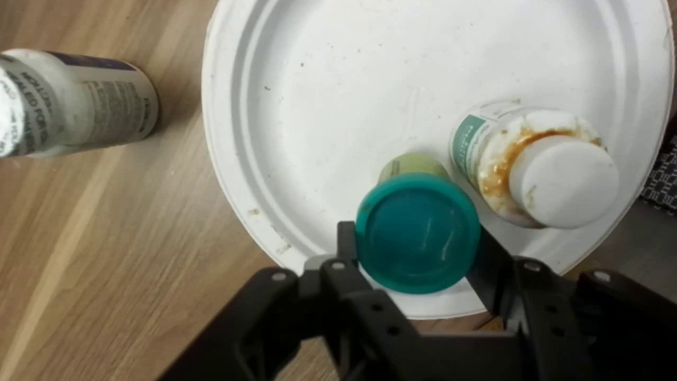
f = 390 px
**From the camera, how far is the surface at 158,47? Roughly is fine. Write numbers in words.**
Two hundred fourteen millimetres

**Say which is more distant from the camera: the surface at 399,132 or the surface at 94,229.**
The surface at 94,229

**how far away is the surface at 210,314 from the camera in this shot
Roughly is fine. Write numbers in words.**
Two hundred fifty-three millimetres

**From this vantage point, how far off is the surface at 646,172? Roughly is fine. Write numbers in words.**
One hundred seventy-nine millimetres

**Tell me: the surface at 186,98 or the surface at 144,306, which is nearer the camera?**
The surface at 186,98

**What's the 3D distance the surface at 399,132 to the surface at 94,229? Roughly is fine. Write numbers in words.**
Two hundred one millimetres

